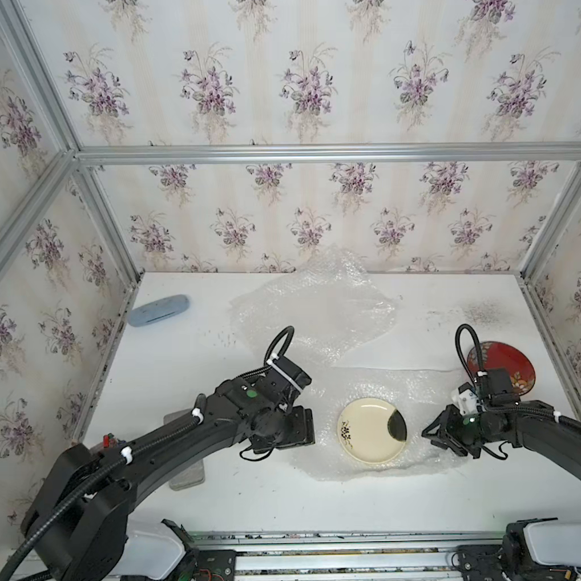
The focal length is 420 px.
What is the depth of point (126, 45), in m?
0.81
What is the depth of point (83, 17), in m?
0.77
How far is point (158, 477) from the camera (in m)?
0.47
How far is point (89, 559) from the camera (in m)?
0.41
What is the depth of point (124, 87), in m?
0.87
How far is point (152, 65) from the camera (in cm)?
84.4
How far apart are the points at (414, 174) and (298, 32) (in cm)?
41.5
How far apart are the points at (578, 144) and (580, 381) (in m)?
0.57
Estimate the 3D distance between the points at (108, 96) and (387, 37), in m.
0.59
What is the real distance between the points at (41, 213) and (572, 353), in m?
1.27
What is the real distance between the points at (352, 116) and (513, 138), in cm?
38.1
